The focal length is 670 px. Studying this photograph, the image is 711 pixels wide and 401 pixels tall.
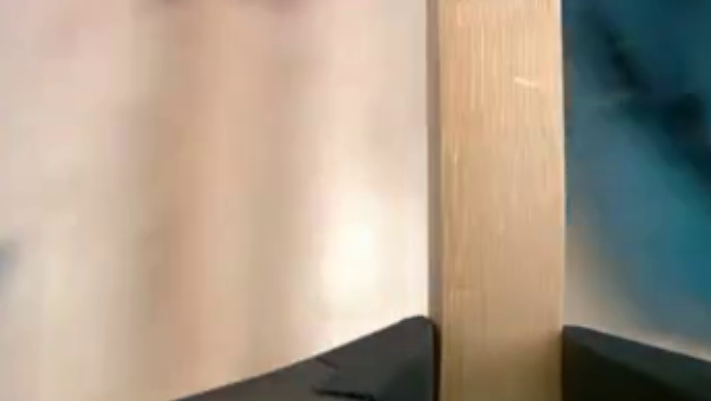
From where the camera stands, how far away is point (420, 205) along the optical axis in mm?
352

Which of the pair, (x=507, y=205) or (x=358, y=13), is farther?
(x=358, y=13)

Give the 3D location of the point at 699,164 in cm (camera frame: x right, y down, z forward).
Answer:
(21.0, -2.3, 38.8)

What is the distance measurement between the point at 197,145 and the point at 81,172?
0.051 m

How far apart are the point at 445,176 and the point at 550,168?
1.6 centimetres

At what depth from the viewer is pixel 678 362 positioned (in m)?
0.074

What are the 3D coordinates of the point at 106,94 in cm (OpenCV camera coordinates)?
(-11.3, -4.9, 32.9)

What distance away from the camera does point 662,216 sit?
0.380 meters

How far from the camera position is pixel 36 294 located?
12.06 inches

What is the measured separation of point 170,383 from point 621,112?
28.1cm

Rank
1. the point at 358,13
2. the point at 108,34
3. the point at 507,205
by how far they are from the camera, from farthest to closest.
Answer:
the point at 358,13 > the point at 108,34 > the point at 507,205

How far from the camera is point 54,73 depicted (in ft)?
1.070

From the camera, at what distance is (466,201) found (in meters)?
0.100

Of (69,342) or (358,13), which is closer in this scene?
(69,342)

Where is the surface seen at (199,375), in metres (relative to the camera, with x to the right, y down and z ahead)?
(-0.070, 0.080, 0.313)

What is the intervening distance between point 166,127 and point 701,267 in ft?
1.009

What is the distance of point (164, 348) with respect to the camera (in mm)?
312

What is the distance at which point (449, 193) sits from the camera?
100mm

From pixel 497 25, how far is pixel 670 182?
32.9 cm

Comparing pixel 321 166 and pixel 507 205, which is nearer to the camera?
pixel 507 205

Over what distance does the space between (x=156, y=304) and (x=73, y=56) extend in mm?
120

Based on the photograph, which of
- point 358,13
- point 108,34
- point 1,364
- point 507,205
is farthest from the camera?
point 358,13

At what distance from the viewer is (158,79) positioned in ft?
1.101
